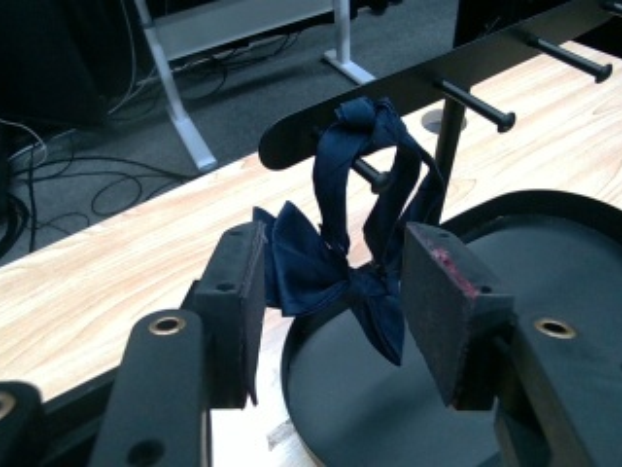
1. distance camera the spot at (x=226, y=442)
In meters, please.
Roughly 0.273 m.
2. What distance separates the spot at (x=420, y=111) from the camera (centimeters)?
The camera is 49.5 cm from the spot at (x=420, y=111).
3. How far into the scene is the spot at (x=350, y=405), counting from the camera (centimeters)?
Roughly 28.2 cm.
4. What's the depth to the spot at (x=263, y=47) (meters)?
The camera is 2.021 m from the spot at (x=263, y=47).
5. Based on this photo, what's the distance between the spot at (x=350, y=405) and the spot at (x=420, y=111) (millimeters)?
Looks like 349 mm.
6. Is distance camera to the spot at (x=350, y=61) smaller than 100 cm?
No
